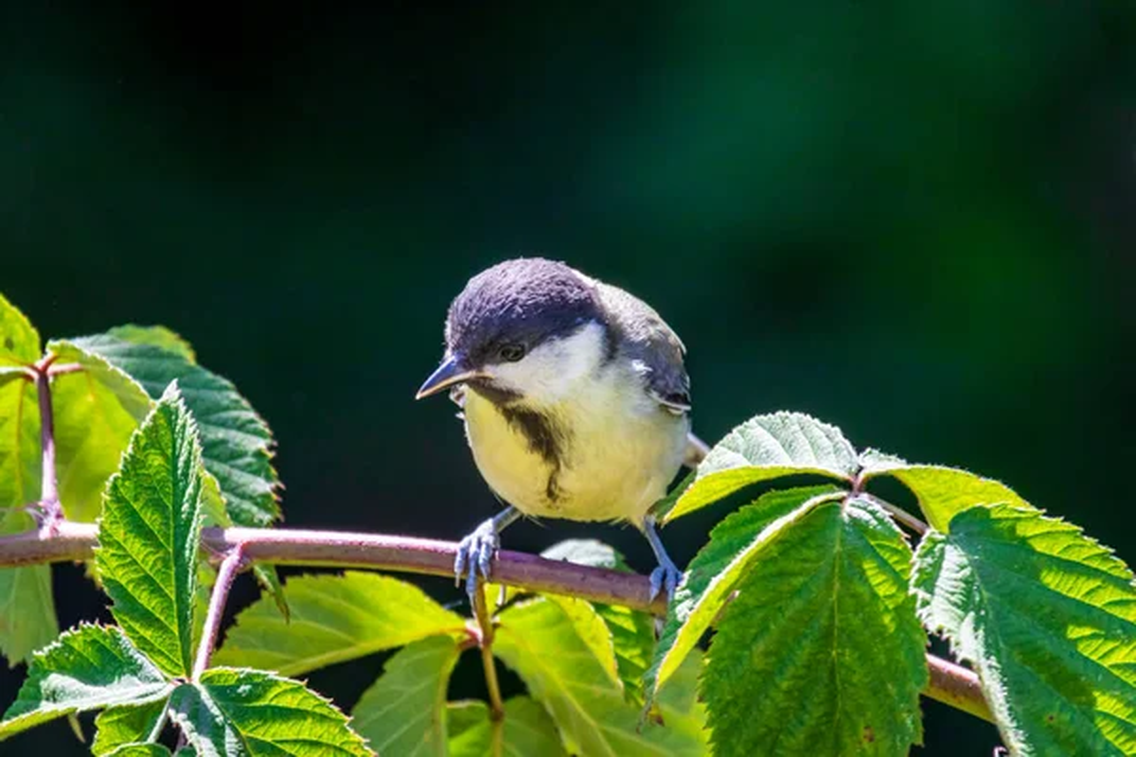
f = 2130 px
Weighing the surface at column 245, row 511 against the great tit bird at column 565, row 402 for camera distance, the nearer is the surface at column 245, row 511.
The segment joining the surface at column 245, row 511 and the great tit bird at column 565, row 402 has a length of eleven centimetres.
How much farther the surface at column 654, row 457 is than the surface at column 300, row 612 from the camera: eleven centimetres.
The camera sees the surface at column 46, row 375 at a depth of forty centimetres.
